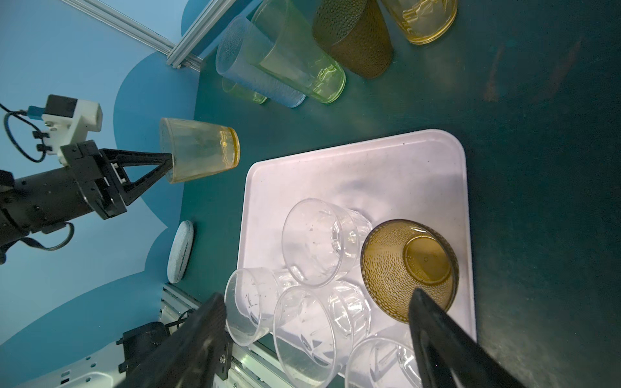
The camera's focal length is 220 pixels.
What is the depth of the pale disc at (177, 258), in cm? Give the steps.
Actual size ≈ 16.2 cm
Edges: (171, 282), (189, 221)
Size in pixels = √((189 − 171)² + (282 − 221)²) = 64 px
Depth = focal length × actual size / size in pixels = 220 × 16.2 / 64 = 55.7 cm
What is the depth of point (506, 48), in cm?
21.9
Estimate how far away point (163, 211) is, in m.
0.691
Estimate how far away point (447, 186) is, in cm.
23.1
